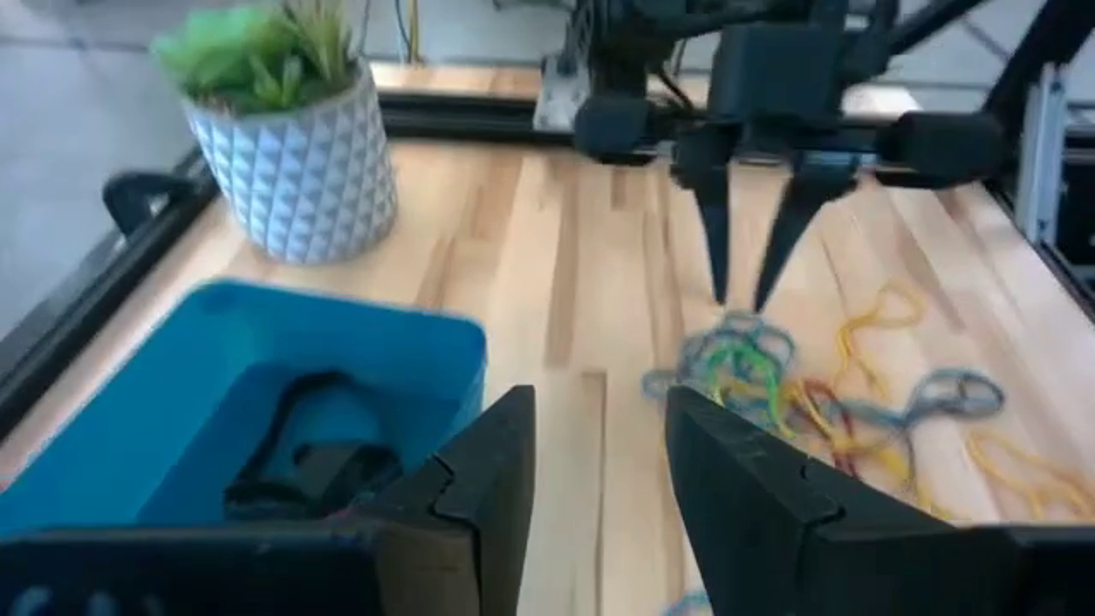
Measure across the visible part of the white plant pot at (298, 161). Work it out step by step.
Physical size ~ 12.3 cm
Edge pixels: (221, 189), (388, 155)
Size in the image = sqrt((388 - 221)**2 + (189 - 155)**2) = 170 px
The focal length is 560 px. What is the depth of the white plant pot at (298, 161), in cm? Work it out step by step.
Distance = focal length * physical size / size in the image = 560 * 12.3 / 170 = 40.5 cm
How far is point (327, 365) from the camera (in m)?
0.362
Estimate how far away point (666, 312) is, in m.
0.412
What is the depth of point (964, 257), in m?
0.458
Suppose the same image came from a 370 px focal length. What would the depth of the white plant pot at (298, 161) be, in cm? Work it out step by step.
Distance = focal length * physical size / size in the image = 370 * 12.3 / 170 = 26.8 cm
